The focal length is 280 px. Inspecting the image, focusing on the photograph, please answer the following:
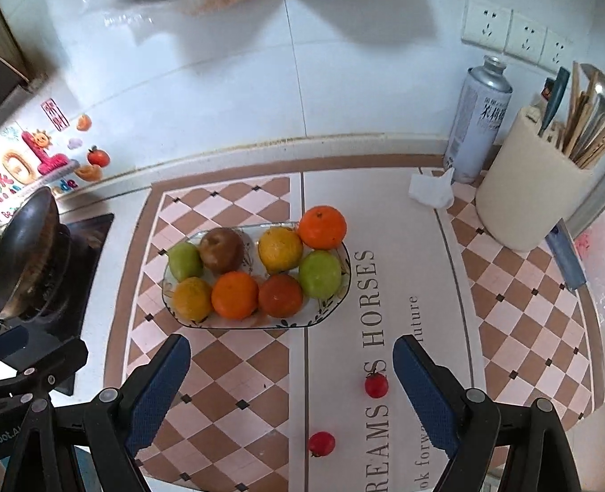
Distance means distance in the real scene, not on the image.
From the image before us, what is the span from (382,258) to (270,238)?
0.169 metres

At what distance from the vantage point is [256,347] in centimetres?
35.3

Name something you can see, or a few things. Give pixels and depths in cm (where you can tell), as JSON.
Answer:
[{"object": "plate", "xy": [340, 291], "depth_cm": 35.7}, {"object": "cream cylindrical utensil holder", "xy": [530, 195]}, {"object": "silver spray can", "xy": [478, 121], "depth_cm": 34.7}, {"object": "crumpled tissue", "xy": [431, 190], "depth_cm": 44.5}, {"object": "checkered mat", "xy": [221, 387], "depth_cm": 32.6}]

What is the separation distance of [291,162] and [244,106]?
0.146m

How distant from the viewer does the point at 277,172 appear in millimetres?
516

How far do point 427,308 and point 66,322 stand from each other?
65.7 centimetres

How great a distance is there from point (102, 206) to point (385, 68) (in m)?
0.676

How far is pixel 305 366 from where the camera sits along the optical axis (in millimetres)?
334

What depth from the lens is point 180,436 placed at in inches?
11.43

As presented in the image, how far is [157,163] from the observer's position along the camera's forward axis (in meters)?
0.516

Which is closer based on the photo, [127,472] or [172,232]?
[127,472]

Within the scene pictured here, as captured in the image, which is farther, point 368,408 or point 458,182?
point 458,182

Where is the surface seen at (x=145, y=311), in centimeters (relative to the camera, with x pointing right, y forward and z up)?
(-26.0, 39.5, -10.6)

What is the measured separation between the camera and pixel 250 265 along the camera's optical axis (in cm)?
41.0

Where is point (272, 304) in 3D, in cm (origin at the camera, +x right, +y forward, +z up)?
(-3.5, 32.7, -7.0)

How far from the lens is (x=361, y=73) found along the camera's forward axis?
375 mm

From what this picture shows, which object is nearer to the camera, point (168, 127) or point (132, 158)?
point (168, 127)

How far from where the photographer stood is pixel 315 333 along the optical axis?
1.167 feet
